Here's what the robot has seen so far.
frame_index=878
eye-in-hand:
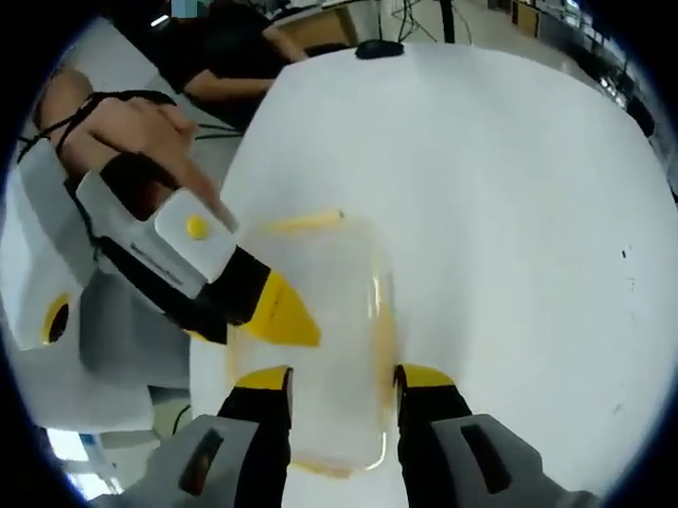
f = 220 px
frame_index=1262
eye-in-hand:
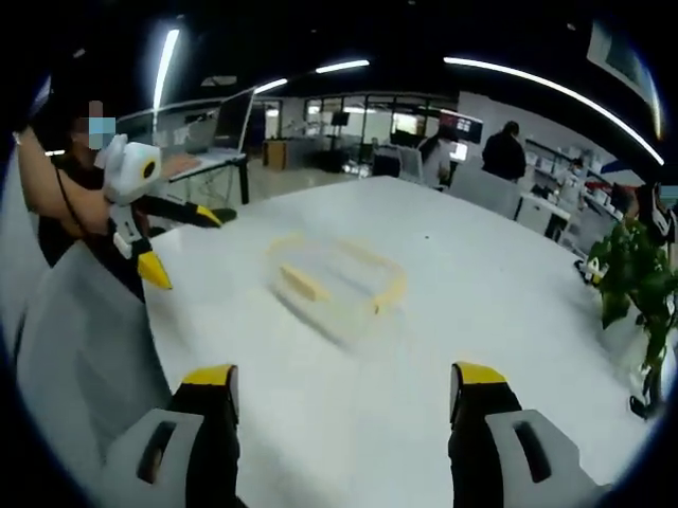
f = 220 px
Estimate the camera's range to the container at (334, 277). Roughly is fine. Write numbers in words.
fifteen inches
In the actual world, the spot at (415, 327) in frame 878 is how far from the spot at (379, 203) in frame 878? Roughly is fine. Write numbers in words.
five inches
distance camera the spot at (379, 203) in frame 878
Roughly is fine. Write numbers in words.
nine inches
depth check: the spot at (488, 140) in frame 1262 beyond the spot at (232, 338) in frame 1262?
yes
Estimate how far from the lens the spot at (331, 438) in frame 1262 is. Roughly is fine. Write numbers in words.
six inches
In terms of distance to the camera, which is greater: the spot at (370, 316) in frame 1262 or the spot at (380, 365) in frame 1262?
the spot at (370, 316) in frame 1262
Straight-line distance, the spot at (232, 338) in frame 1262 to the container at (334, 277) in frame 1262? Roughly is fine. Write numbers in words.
eight inches
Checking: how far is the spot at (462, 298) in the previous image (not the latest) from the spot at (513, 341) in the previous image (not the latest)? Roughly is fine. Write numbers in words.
three inches
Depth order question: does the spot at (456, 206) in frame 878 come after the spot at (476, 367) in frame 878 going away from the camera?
yes
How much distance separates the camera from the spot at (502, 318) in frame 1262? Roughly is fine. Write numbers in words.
twelve inches
